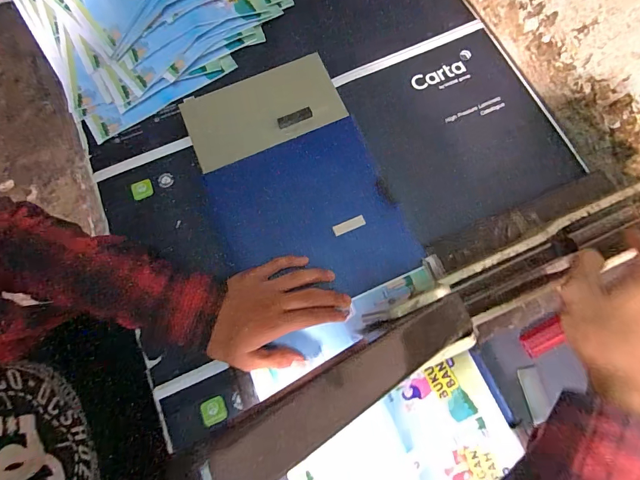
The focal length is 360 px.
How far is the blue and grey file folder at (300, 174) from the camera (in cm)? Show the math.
Edge pixels: (252, 76), (353, 296)
True size ~ 30.2 cm
Size in pixels = sqrt((353 - 252)**2 + (296 - 76)**2) = 242 px
Distance = focal length * true size / size in pixels = 360 * 30.2 / 242 = 44.9 cm
